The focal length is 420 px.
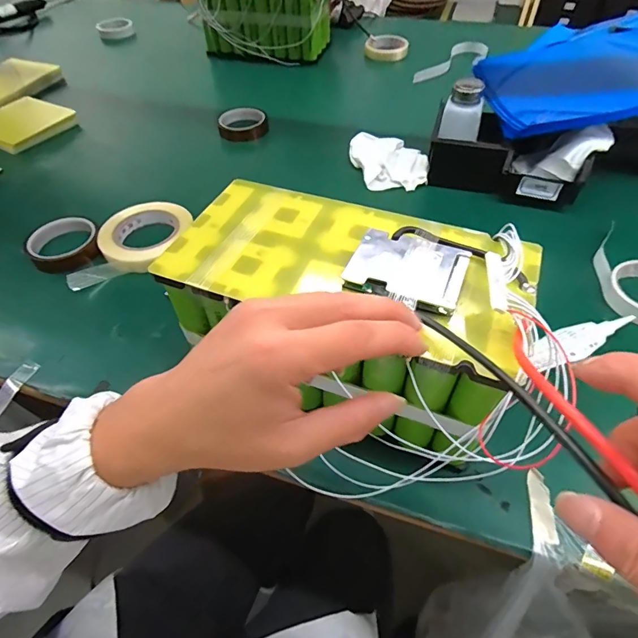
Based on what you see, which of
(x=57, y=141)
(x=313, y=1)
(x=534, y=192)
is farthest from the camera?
(x=313, y=1)

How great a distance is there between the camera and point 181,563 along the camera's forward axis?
0.50m

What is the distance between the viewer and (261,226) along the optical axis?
0.36 m

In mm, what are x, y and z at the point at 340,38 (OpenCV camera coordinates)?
(51, -669, 1004)

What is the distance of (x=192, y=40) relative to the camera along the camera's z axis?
1170 mm

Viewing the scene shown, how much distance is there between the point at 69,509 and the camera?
0.21 m

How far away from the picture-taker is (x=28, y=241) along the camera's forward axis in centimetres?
54.9

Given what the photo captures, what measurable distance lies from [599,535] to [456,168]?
1.782 feet

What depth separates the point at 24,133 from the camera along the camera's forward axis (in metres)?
0.79

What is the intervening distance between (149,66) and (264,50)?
16.35 inches

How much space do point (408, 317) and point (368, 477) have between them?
16.5 cm

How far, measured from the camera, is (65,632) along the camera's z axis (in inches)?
17.05

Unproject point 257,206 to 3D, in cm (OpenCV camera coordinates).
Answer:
(-5.6, -10.2, 38.0)

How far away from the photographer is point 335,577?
1.973 feet

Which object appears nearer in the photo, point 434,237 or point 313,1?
point 434,237

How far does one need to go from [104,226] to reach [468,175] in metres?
0.51

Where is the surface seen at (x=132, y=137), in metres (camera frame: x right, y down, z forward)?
(-0.383, -0.374, 0.865)

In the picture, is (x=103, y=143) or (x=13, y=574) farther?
(x=103, y=143)

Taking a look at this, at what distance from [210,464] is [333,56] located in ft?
3.42

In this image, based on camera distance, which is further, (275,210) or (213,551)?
(213,551)

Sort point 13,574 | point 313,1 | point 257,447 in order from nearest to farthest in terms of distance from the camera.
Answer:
point 257,447, point 13,574, point 313,1

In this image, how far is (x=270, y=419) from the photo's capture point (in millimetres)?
190

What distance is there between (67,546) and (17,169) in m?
0.73
